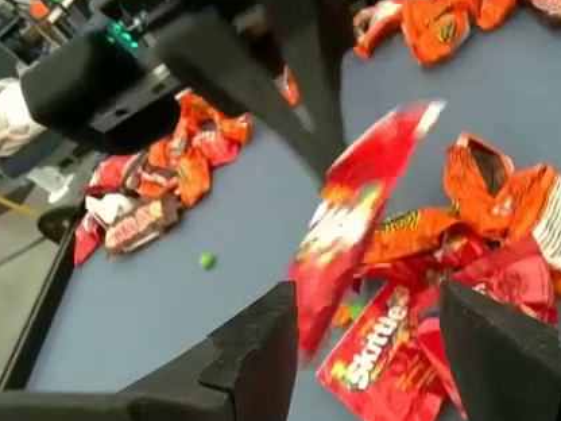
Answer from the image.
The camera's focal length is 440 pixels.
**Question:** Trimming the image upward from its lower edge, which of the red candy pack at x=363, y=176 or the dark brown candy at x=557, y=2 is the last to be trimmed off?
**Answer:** the dark brown candy

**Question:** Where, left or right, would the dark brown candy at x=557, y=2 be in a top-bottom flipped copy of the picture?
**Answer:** right

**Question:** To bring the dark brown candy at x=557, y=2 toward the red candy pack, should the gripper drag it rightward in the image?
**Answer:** no

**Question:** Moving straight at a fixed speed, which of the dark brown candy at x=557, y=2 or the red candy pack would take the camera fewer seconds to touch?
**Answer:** the red candy pack

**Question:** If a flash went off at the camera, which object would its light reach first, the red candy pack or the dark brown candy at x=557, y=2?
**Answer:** the red candy pack

